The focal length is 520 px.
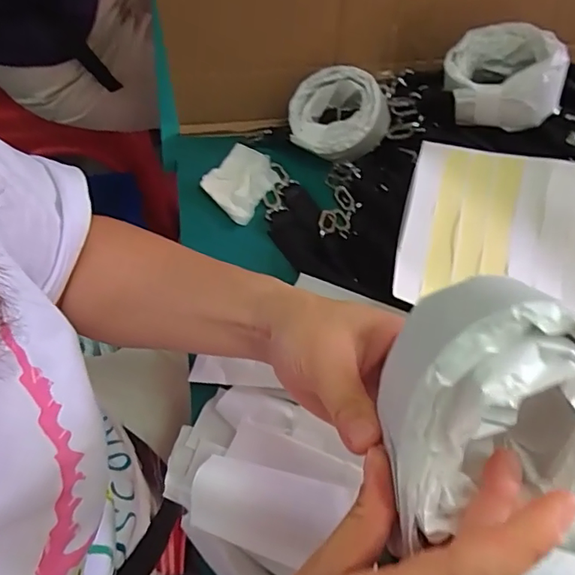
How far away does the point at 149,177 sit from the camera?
3.229 feet

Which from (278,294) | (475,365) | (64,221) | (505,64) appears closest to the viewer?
(475,365)

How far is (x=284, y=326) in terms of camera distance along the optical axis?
280 mm

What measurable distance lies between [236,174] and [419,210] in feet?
0.641

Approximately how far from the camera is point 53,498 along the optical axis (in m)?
0.252

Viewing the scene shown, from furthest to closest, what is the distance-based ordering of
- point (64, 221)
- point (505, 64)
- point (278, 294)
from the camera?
point (505, 64) > point (64, 221) > point (278, 294)

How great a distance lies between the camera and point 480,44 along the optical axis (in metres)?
0.487

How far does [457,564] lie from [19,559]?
190mm

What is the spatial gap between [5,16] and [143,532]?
0.703 m

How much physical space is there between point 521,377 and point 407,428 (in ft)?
0.141

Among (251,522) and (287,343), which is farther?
(251,522)

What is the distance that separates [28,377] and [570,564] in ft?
0.995

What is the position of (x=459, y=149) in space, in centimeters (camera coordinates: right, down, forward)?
(16.1, -13.0, 48.8)

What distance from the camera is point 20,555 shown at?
23.2cm

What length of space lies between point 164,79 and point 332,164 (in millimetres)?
198

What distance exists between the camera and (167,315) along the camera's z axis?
340mm

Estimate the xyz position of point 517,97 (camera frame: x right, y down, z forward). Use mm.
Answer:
(201, -166, 452)

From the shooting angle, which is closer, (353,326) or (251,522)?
(353,326)

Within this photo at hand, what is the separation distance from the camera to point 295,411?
0.389 m

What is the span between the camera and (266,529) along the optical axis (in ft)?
1.050

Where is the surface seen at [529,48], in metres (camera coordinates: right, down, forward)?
(0.219, -0.216, 0.469)

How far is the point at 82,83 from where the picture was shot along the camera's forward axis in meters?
0.778
